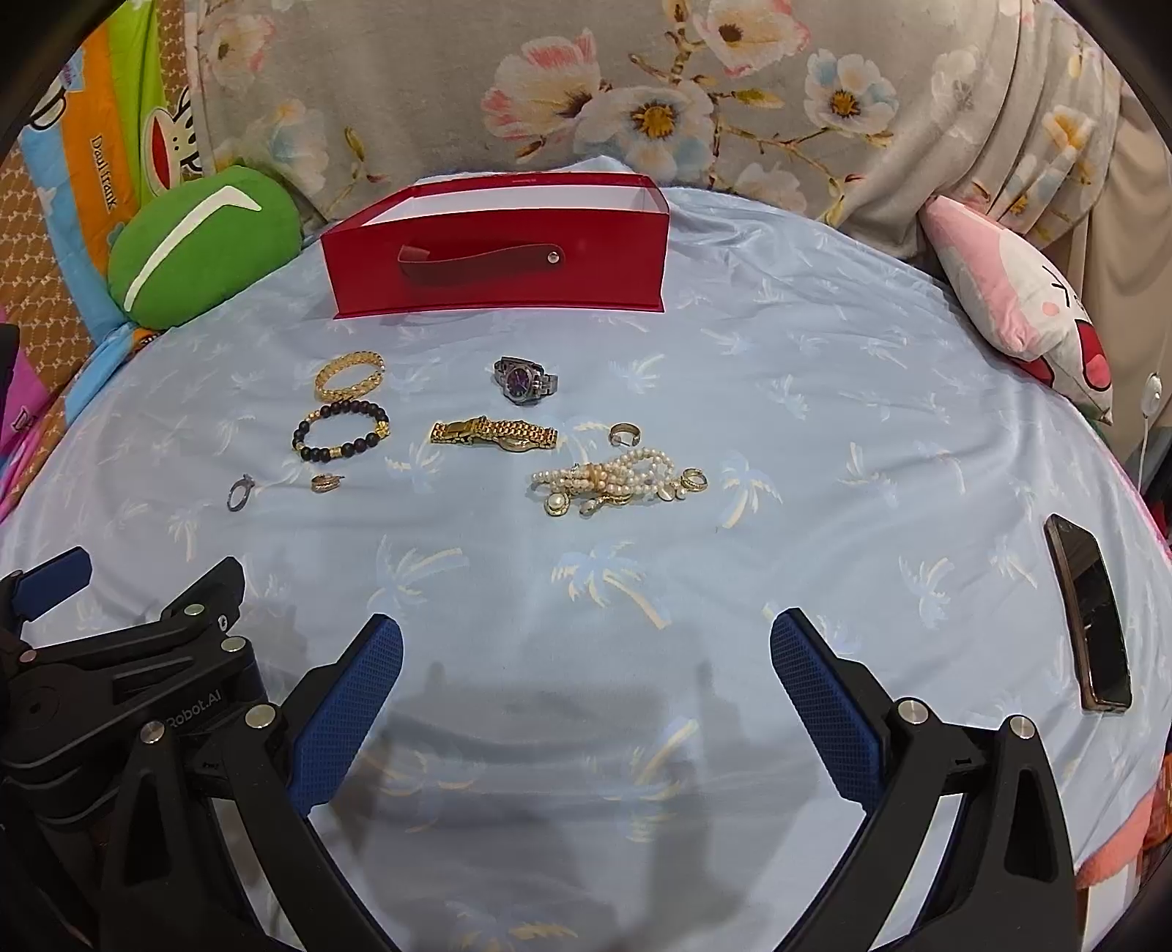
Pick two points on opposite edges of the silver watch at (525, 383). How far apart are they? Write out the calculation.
Physical size ≈ 2.9 cm
Endpoints: (525, 359), (525, 406)
Size in the image = 406 − 359 = 47 px
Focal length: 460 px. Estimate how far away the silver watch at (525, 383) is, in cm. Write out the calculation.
Depth = focal length × physical size / size in the image = 460 × 2.9 / 47 = 28.4 cm
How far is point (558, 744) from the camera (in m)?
0.14
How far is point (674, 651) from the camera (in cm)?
17.2
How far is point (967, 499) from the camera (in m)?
0.23
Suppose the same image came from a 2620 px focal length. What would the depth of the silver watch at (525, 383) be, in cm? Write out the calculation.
Depth = focal length × physical size / size in the image = 2620 × 2.9 / 47 = 161.7 cm
